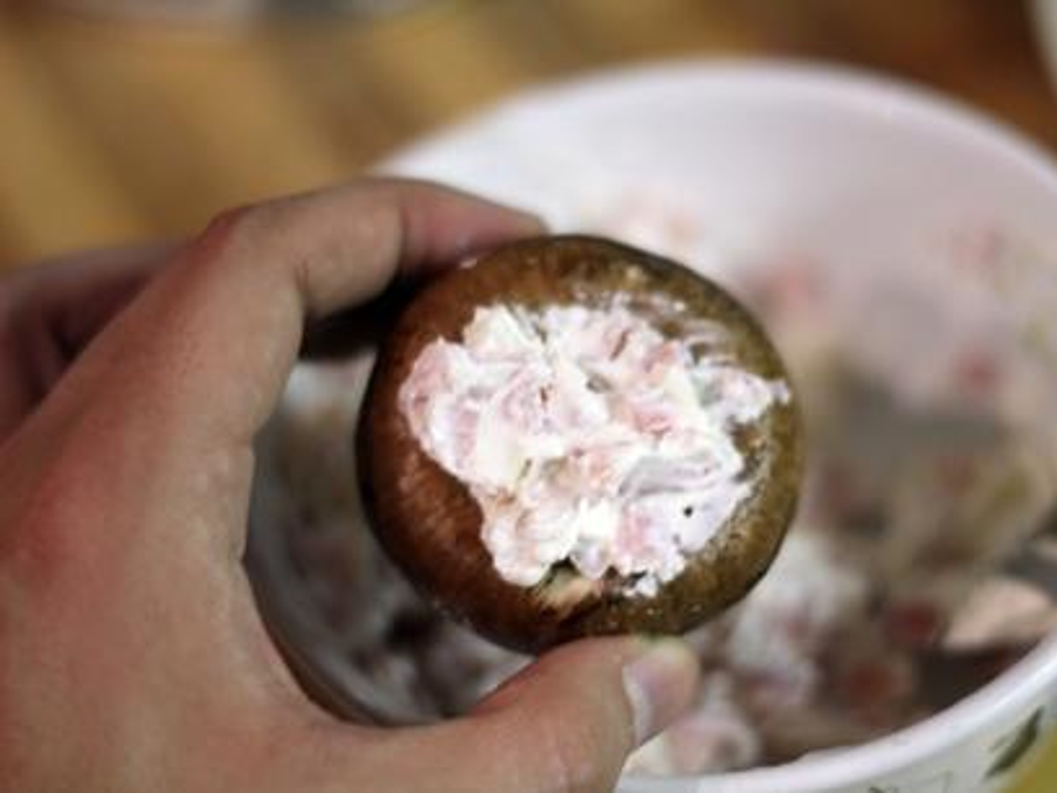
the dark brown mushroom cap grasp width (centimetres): 5.7
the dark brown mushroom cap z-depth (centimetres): 32.3
